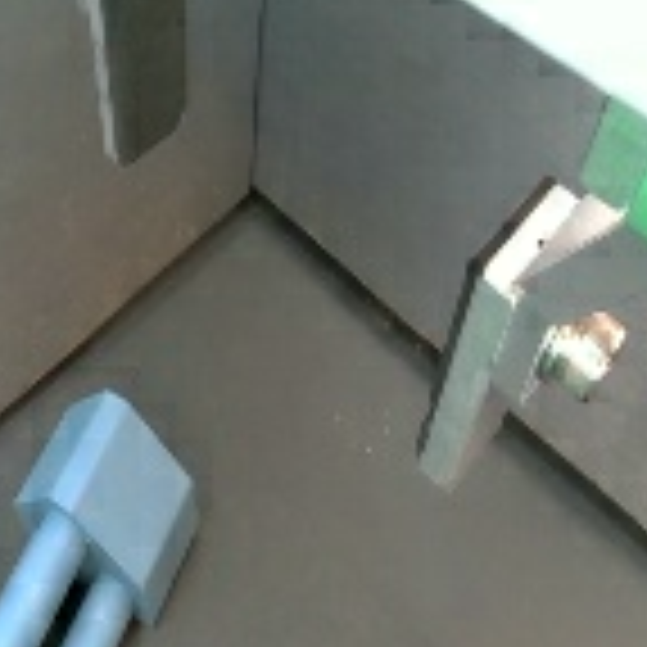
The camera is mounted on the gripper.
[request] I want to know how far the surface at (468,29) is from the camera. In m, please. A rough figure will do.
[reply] 0.37 m
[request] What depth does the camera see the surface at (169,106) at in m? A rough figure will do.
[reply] 0.17 m
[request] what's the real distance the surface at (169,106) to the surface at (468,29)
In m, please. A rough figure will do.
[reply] 0.23 m
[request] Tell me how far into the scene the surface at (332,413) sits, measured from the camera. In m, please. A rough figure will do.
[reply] 0.35 m
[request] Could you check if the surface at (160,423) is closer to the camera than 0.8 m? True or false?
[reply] True
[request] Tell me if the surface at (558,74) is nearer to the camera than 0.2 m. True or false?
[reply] False
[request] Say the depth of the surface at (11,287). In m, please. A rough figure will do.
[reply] 0.33 m
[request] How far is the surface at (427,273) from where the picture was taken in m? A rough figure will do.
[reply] 0.37 m
